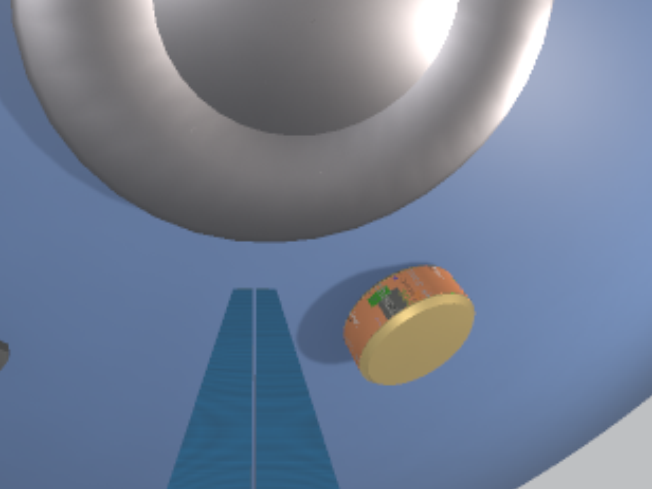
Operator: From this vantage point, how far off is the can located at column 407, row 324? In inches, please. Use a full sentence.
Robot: The can located at column 407, row 324 sits 11.7 inches from the camera.
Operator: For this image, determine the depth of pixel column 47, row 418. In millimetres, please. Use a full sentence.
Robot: The z-distance from the camera to pixel column 47, row 418 is 287 millimetres.
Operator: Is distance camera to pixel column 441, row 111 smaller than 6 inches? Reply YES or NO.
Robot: NO
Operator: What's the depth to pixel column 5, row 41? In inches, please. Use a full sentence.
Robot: Pixel column 5, row 41 is at a depth of 5.9 inches.
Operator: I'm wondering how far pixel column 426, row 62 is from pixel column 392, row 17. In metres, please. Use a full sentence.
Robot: distance from pixel column 392, row 17 to pixel column 426, row 62 is roughly 0.030 metres
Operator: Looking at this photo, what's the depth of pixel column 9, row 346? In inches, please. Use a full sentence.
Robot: Looking through the camera, pixel column 9, row 346 is about 9.4 inches away.
